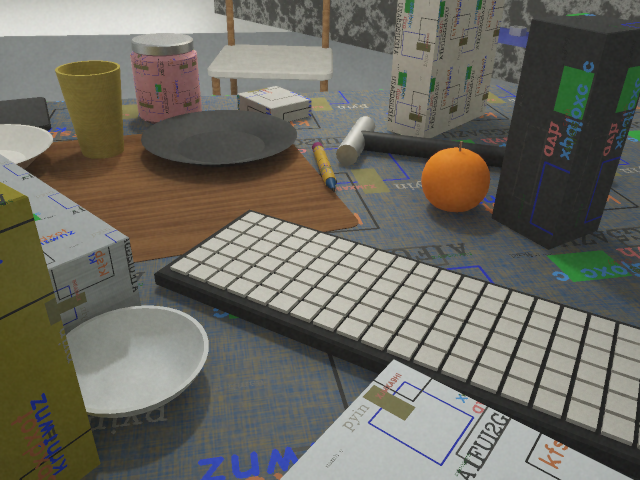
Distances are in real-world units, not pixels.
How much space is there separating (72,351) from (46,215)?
0.362 ft

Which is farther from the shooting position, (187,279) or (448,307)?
(187,279)

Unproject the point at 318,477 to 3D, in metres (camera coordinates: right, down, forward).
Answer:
(-0.001, 0.121, 0.286)

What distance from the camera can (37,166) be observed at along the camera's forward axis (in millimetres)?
658

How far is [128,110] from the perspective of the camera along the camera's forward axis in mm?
842

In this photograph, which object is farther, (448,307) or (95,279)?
(448,307)

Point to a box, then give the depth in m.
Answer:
[276,103], 0.800 m

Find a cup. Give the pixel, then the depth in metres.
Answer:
(94, 105), 0.643 metres

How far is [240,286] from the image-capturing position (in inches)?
17.02

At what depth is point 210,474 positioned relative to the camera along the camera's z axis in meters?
0.31

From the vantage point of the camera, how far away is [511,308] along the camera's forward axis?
0.42 m

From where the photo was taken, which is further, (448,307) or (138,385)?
(448,307)

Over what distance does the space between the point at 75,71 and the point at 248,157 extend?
0.23m

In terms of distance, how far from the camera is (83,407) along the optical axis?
290mm

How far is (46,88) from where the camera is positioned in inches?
129.19

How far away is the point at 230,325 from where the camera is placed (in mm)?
420

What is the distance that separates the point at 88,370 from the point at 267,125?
1.524 ft

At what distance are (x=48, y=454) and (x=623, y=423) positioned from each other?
31.4 centimetres

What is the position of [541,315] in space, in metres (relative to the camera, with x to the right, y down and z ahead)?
(0.161, 0.055, 0.410)
